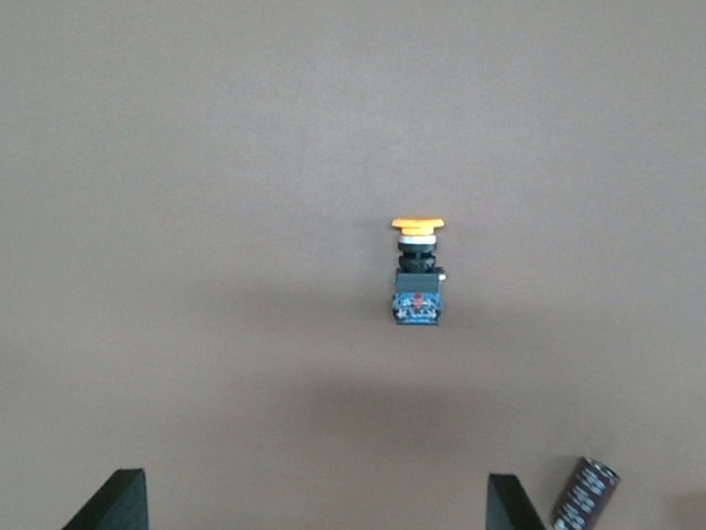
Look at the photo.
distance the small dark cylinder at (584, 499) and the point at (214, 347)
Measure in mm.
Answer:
315 millimeters
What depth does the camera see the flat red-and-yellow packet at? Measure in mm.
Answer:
This photo doesn't show any flat red-and-yellow packet.
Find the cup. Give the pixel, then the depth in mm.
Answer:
I can't tell, because I don't see any cup.
